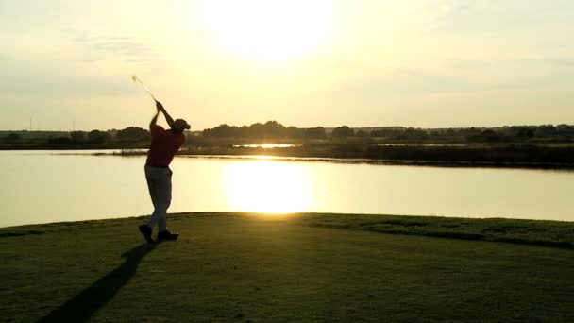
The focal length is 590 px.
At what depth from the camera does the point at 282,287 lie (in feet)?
24.6

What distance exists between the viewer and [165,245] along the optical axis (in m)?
10.6

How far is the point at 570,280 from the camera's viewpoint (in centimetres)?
798

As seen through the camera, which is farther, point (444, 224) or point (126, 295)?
point (444, 224)

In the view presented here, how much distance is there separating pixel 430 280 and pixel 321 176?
41.7 meters

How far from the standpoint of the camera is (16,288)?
7500mm

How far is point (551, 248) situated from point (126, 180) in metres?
37.1

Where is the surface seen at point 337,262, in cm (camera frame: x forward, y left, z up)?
(914, -78, -156)

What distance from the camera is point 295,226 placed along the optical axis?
1357cm

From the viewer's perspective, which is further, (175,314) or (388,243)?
(388,243)

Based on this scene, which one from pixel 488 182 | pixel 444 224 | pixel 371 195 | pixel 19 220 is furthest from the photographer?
pixel 488 182

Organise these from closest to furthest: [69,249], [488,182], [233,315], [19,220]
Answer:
[233,315]
[69,249]
[19,220]
[488,182]

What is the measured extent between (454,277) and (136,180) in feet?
126

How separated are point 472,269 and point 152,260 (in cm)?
487

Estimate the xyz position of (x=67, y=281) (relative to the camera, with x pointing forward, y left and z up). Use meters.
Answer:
(7.83, 2.92, -1.60)

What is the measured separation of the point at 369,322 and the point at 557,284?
10.1 ft

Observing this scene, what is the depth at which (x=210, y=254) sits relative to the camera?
31.7 feet

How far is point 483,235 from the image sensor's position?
483 inches

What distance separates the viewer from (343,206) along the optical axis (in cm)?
2812

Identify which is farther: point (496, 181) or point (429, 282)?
point (496, 181)

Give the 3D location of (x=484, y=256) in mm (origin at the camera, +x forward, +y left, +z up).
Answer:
(9773, -3283, -1575)

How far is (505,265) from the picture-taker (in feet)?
29.4

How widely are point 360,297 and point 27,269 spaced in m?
4.90
